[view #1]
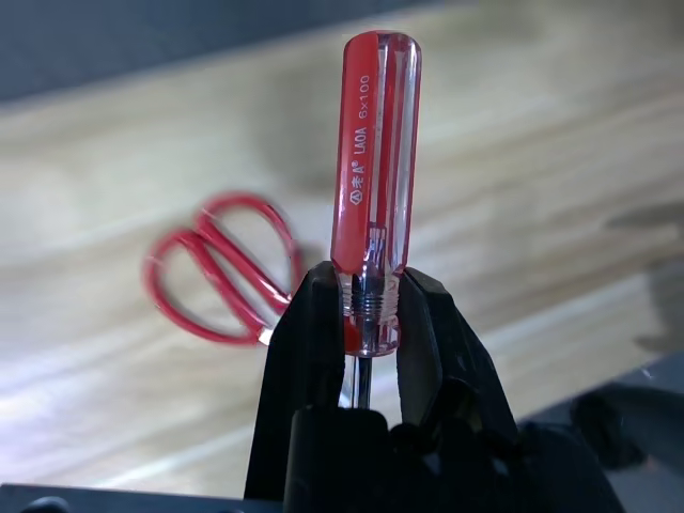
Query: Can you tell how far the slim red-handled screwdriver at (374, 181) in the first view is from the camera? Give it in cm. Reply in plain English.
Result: The depth is 12 cm.
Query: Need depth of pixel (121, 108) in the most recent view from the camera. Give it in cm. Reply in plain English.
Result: I'd estimate 29 cm.
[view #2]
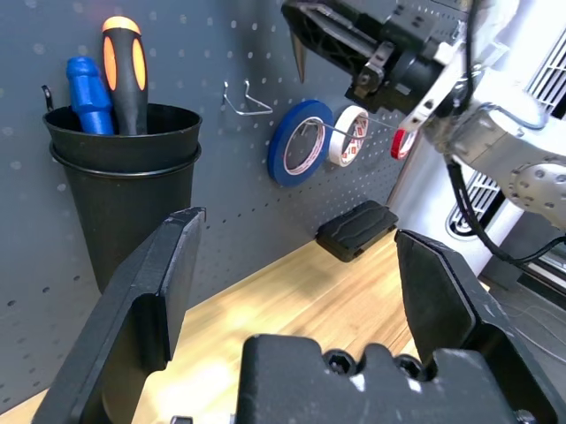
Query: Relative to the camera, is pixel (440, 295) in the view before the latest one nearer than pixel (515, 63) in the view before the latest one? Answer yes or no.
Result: yes
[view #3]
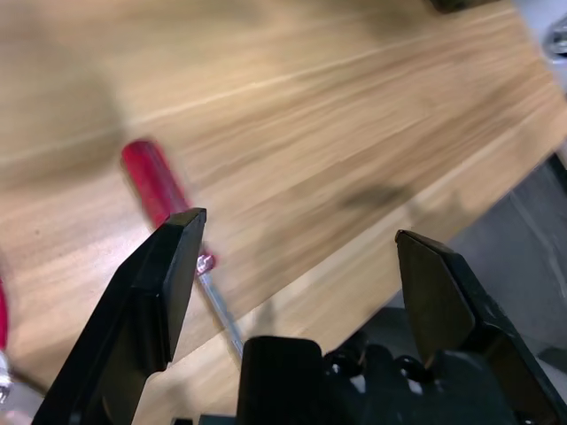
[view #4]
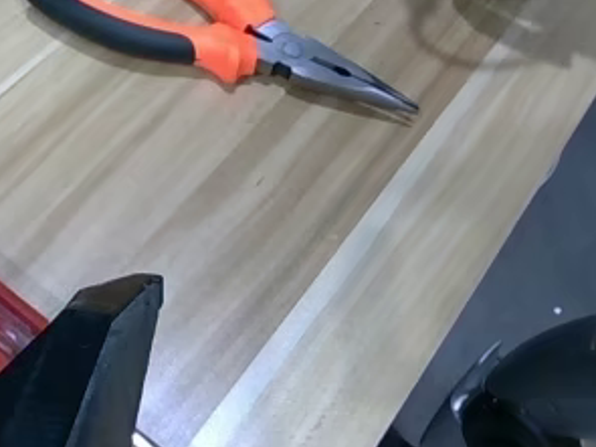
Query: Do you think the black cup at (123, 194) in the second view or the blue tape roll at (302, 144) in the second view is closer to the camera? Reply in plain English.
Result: Closer: the black cup
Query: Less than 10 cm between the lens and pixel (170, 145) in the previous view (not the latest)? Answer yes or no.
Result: no
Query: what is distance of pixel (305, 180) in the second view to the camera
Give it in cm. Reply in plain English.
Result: That's 50 cm.
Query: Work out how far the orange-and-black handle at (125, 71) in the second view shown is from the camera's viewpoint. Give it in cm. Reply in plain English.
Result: Depth: 21 cm.
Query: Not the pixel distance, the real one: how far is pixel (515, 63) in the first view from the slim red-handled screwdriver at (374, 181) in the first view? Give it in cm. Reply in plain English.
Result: 25 cm
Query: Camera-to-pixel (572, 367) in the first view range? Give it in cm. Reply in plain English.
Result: 24 cm.
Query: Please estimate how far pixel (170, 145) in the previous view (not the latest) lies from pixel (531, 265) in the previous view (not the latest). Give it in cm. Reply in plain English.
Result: Approximately 150 cm.
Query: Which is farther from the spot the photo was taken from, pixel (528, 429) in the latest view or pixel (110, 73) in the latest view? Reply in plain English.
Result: Pixel (528, 429) in the latest view, I'd say.
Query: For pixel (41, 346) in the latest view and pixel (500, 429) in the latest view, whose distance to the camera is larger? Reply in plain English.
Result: Pixel (500, 429) in the latest view is further.
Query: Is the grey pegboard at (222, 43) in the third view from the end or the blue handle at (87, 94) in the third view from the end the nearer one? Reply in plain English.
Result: It looks like the blue handle is nearer.
